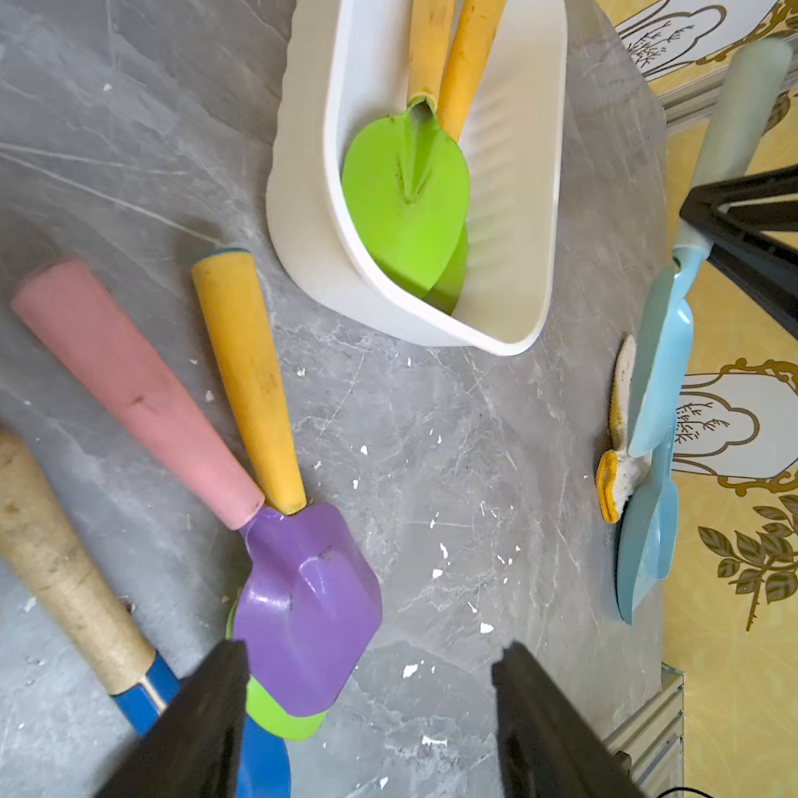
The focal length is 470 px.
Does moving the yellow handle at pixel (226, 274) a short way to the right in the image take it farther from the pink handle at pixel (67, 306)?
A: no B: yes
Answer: B
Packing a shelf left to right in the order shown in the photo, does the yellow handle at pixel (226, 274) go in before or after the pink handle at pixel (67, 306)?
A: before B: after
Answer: B
